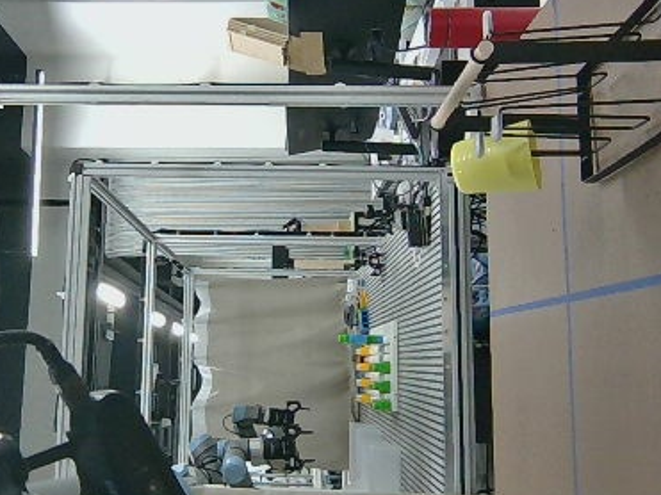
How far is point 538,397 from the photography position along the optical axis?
1.172 m

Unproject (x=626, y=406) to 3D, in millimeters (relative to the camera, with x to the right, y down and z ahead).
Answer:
(299, 162, 875)

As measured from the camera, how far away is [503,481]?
1.370 meters

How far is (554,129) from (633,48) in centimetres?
22.6

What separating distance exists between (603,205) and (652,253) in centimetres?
13.8

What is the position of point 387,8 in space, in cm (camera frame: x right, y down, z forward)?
(15.3, -65.3, 225.0)

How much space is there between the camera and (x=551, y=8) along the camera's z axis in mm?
1117

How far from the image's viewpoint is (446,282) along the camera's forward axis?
6.742ft

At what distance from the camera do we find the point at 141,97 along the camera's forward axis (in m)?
1.459

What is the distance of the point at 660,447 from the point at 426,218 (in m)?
1.490

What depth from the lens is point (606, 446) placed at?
0.929 metres

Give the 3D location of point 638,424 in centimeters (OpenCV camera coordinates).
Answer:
(30.1, 17.4, 84.6)

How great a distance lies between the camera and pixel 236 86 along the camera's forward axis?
1462mm

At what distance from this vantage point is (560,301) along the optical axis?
1086 millimetres

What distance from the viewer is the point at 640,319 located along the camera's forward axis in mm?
840
